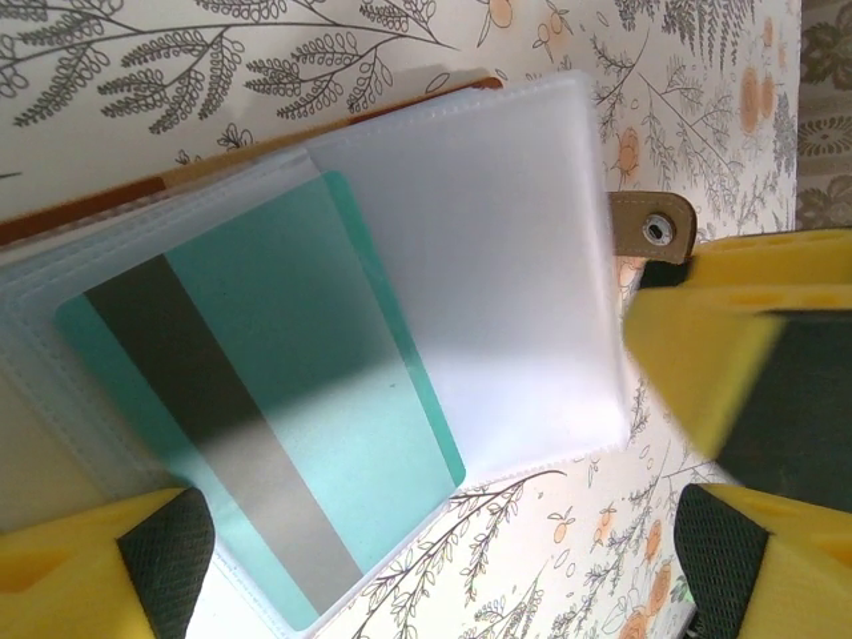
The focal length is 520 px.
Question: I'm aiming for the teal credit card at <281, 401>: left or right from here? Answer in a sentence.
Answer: That's left.

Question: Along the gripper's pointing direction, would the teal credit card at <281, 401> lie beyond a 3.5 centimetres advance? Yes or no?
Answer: no

